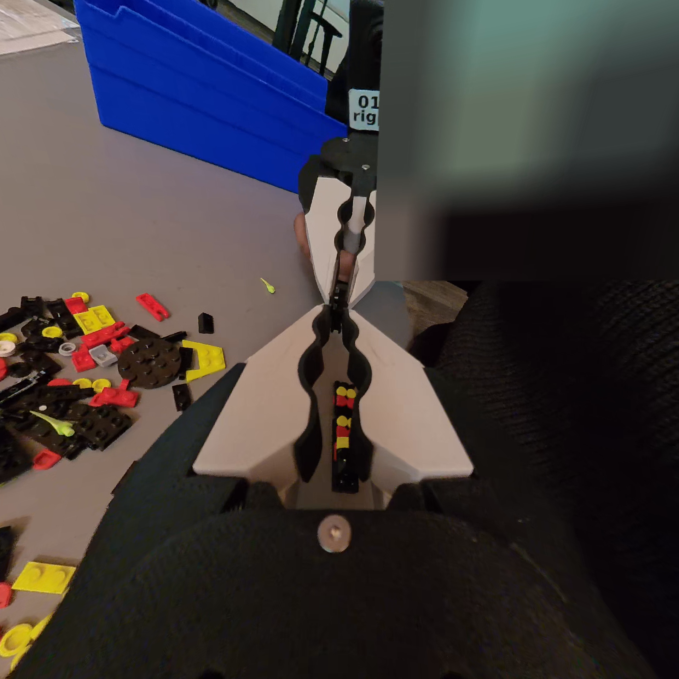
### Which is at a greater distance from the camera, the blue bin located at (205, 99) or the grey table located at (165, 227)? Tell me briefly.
The blue bin is farther.

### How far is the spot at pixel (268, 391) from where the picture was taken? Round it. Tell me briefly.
It's about 9cm away.

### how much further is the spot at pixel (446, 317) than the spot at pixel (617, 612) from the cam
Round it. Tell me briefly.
It's 179cm deeper.

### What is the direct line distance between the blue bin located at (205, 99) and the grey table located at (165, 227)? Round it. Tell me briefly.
Somewhere around 15cm.

